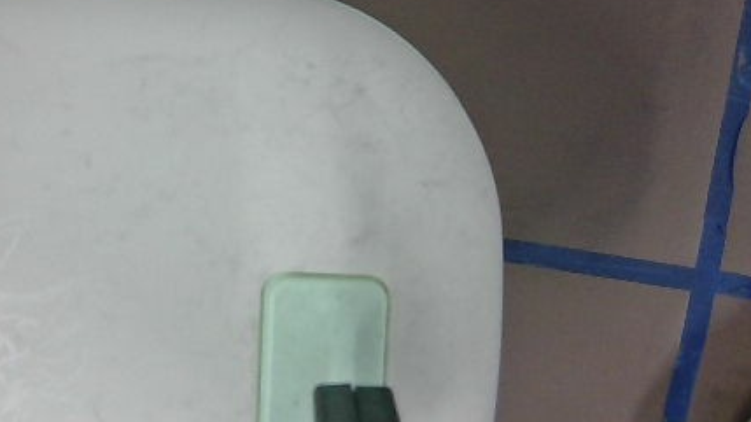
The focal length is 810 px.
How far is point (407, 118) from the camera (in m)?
0.164
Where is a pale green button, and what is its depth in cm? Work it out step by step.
Position in the image: (321, 321)
Edge pixels: (261, 372), (384, 376)
Apparent span = sqrt((384 - 261)**2 + (376 - 372)**2) = 123 px
True span ~ 2.5 cm
Distance = focal length * true span / apparent span = 810 * 2.5 / 123 = 16.5 cm
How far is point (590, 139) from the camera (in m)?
0.341
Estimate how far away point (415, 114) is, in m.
0.165
